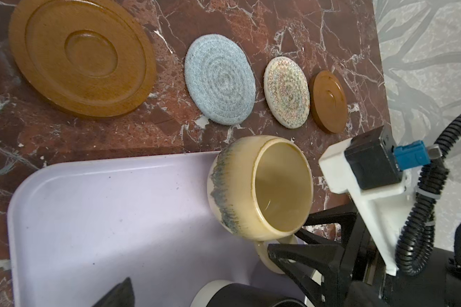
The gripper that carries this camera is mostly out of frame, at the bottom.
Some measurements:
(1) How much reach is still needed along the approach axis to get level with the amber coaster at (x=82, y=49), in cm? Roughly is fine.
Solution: The amber coaster at (x=82, y=49) is 17 centimetres ahead.
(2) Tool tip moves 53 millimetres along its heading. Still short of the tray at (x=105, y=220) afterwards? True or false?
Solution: true
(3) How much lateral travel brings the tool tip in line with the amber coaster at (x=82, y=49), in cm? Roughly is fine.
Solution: Approximately 14 centimetres to the left.
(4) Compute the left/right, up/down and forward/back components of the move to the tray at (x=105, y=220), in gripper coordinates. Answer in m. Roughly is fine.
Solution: The gripper should go 0.12 metres to the left, 0.05 metres down and 0.10 metres forward.
